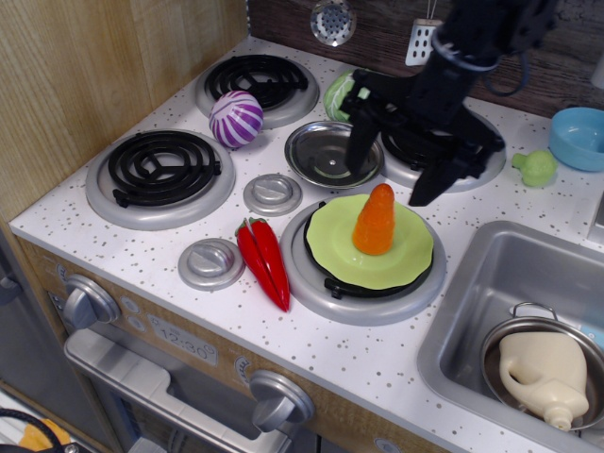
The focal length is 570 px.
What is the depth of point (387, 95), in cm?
34.6
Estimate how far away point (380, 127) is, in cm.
36.8
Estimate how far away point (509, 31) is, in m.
0.30
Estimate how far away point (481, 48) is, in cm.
30.0
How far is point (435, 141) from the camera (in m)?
0.36
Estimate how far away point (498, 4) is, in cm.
28.4
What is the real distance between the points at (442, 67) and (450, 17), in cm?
2.6
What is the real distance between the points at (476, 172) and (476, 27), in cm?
9.7
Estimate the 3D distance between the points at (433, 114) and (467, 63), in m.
0.04
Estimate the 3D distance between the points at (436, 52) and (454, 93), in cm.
2.8
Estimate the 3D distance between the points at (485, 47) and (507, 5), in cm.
2.3
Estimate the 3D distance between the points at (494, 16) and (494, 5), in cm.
0.5
